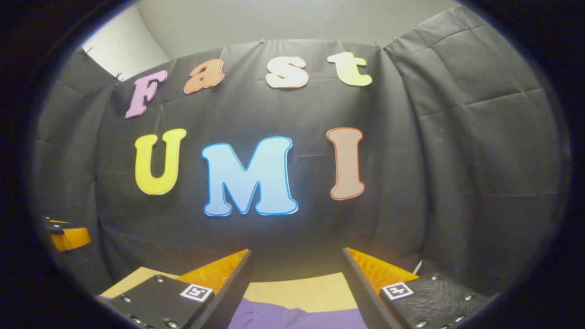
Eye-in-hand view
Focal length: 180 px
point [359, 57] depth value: 33.0 inches
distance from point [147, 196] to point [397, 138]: 47.7 inches
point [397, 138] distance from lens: 28.5 inches
